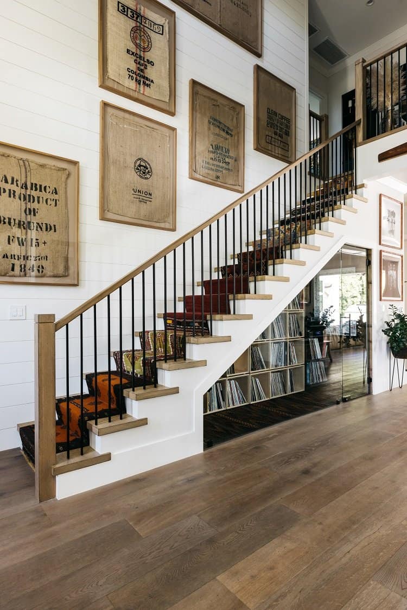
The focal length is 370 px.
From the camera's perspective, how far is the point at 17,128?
10.0 ft

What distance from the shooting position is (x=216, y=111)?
452 centimetres

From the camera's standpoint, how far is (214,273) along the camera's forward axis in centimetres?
456

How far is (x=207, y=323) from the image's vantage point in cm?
333

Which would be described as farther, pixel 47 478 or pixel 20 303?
pixel 20 303

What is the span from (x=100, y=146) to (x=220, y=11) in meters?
2.66

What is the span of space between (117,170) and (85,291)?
1.22 metres

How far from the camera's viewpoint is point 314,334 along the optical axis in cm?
474

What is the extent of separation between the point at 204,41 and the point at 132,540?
5010 mm

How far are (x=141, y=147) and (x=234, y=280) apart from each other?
5.59 ft

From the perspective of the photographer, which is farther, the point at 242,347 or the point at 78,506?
the point at 242,347

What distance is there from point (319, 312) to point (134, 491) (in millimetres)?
3171

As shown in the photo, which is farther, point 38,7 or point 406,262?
point 406,262

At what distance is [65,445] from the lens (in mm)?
2500

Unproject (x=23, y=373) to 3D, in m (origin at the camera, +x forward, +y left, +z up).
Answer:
(3.06, 1.47, -0.56)

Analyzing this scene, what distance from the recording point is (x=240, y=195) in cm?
478

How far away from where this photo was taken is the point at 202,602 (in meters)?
1.48

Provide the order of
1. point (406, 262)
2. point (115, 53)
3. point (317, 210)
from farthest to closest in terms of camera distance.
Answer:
point (406, 262)
point (317, 210)
point (115, 53)

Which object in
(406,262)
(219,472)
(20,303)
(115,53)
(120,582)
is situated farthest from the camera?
(406,262)

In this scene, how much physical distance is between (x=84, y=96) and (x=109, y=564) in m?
3.61

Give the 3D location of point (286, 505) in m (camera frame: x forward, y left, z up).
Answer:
(2.18, -0.48, -1.16)

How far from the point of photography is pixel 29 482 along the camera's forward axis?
2463 millimetres

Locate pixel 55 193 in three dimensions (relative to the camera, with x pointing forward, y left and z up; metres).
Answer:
(3.21, 1.27, 0.96)
